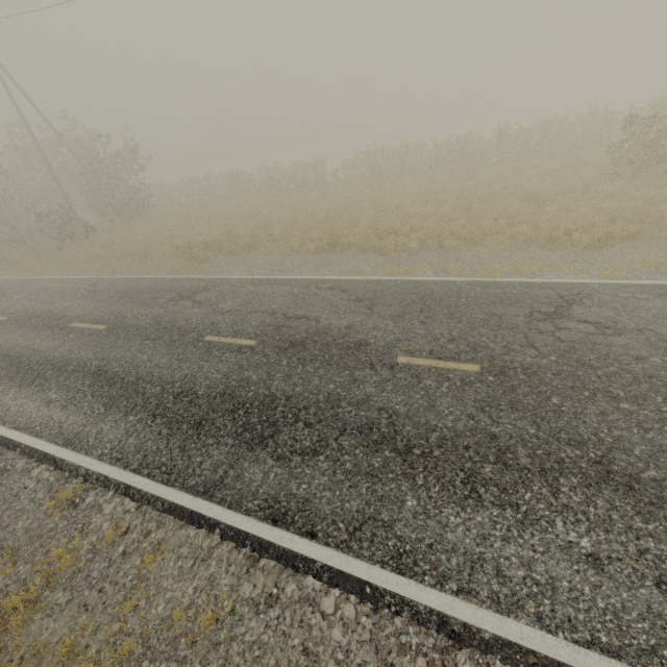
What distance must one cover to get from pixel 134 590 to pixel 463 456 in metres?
4.76

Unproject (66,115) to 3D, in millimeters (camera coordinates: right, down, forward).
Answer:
(-19450, -15886, 24266)

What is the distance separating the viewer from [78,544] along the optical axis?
4.99 metres

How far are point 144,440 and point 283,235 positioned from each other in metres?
11.6

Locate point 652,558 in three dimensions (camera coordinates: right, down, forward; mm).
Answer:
(3339, 2348, 3486)

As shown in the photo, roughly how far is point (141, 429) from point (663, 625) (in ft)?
25.2

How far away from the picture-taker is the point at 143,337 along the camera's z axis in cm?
941

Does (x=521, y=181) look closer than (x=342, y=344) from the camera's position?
No

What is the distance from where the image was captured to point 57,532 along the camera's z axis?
5293mm

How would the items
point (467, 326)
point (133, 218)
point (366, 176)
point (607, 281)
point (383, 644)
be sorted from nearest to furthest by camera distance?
point (383, 644) < point (467, 326) < point (607, 281) < point (366, 176) < point (133, 218)

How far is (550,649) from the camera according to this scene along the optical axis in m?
3.14

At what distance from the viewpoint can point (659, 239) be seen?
902cm

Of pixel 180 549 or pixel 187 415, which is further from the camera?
pixel 187 415

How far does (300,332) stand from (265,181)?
20504 mm

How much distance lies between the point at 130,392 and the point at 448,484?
6845 millimetres

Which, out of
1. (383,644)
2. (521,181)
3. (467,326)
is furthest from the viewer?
(521,181)

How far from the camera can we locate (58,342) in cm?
1019

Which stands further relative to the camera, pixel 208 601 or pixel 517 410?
pixel 517 410

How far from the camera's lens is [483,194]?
14.4 meters

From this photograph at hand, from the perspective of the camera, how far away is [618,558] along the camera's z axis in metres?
3.54

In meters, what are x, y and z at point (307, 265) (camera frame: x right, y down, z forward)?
(-0.93, -2.48, 12.12)

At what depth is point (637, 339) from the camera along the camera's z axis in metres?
5.90
